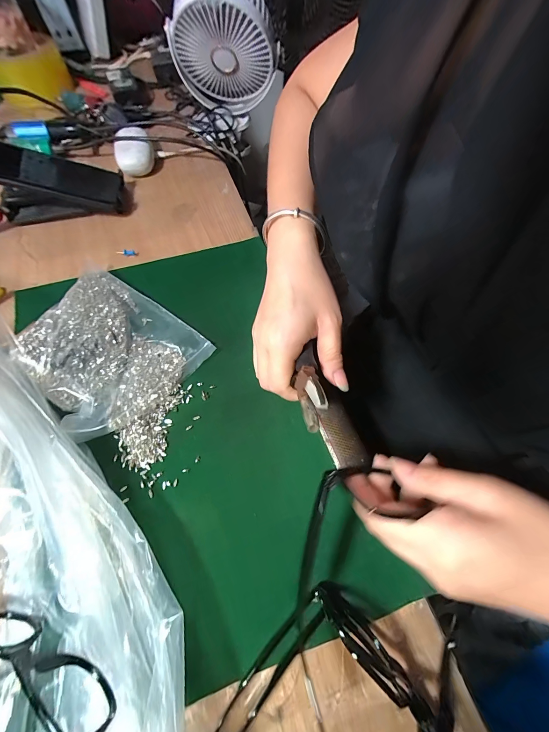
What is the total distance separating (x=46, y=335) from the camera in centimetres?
28.8

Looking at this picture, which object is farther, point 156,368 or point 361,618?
point 156,368

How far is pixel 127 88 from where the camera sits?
0.524 meters

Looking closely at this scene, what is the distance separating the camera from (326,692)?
21.2 cm

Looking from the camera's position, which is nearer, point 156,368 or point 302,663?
point 302,663

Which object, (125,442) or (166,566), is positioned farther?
(125,442)

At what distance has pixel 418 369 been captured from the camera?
32.5 centimetres

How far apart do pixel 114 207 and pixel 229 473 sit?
1.253ft

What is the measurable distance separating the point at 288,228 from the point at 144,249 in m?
0.248

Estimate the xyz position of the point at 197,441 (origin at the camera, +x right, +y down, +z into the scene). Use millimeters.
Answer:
(-75, 73, 281)

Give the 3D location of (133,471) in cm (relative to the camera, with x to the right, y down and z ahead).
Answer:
(-13.1, 9.8, 26.8)

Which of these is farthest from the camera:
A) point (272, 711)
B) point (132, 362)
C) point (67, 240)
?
point (67, 240)

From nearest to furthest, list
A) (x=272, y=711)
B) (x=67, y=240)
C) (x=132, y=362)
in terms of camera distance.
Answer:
(x=272, y=711) → (x=132, y=362) → (x=67, y=240)

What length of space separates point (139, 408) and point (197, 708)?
234 mm

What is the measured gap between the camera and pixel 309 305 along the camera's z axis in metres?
0.206

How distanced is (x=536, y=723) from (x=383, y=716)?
1.501 feet

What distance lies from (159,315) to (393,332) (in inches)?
10.52

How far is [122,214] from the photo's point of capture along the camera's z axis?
1.341 feet

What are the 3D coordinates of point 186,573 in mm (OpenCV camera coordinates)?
(-71, 168, 233)

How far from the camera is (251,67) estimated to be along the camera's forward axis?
475 millimetres

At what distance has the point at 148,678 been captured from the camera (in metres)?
0.190

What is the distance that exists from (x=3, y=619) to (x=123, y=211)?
1.479 ft

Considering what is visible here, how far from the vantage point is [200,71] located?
1.548ft
